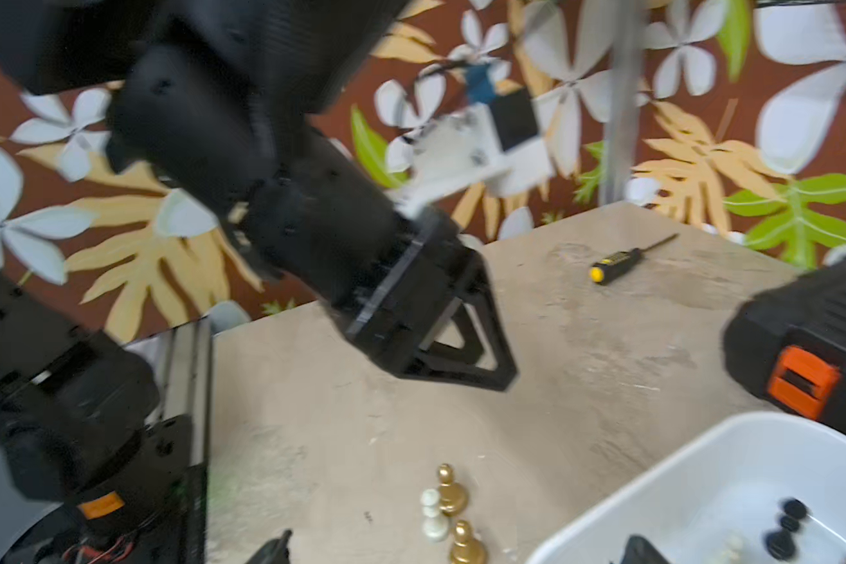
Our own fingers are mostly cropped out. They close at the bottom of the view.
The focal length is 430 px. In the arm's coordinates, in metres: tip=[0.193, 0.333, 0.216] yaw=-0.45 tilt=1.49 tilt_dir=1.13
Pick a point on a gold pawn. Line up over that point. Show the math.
Gold pawn: pixel (469, 555)
Where the gripper would land: below the picture
Offset right in the picture ≈ -0.009 m
Offset up in the picture ≈ 0.118 m
Picture right, in the arm's axes = (cos(yaw), sin(yaw)) = (cos(-0.45), sin(-0.45)) = (0.900, -0.435)
Picture up, in the arm's axes = (-sin(yaw), cos(yaw)) = (0.435, 0.900)
Move = offset right * picture right + offset up * picture up = -0.009 * (0.900, -0.435) + 0.118 * (0.435, 0.900) = (0.043, 0.110) m
New position = tip + move = (0.193, 0.333) + (0.043, 0.110) = (0.236, 0.443) m
Distance to move = sqrt(0.043^2 + 0.110^2) = 0.118 m
Lined up to begin with (within 0.02 m)? 0.118 >= 0.02, so no
